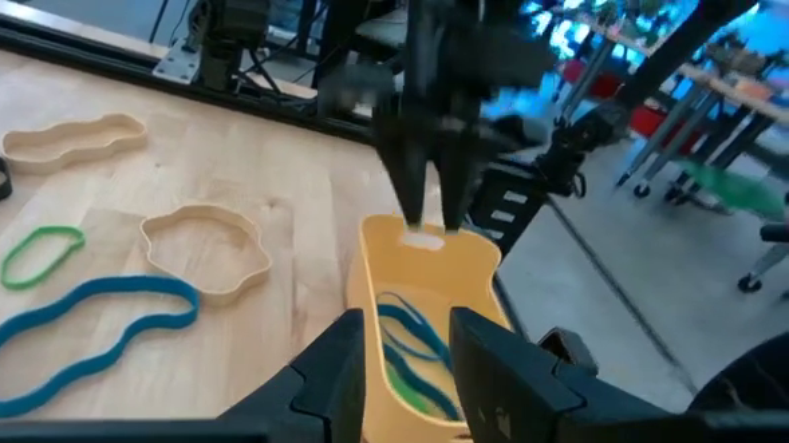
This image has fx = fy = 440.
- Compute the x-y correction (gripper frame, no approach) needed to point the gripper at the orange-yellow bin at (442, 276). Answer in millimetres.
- 67 mm right; 121 mm down.
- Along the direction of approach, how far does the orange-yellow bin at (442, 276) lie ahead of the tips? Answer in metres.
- 0.299 m.
